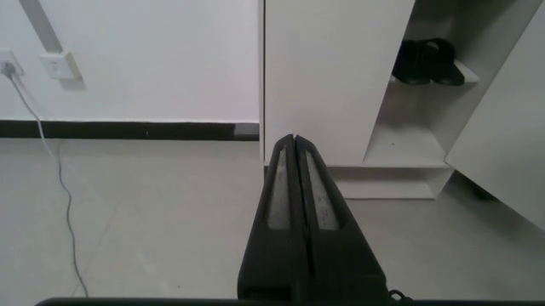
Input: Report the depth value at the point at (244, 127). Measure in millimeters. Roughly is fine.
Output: approx. 815 millimetres
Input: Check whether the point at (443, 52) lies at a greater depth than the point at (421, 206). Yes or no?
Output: no
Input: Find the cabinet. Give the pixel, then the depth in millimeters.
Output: (332, 76), 462 millimetres
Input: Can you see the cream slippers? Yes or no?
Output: no
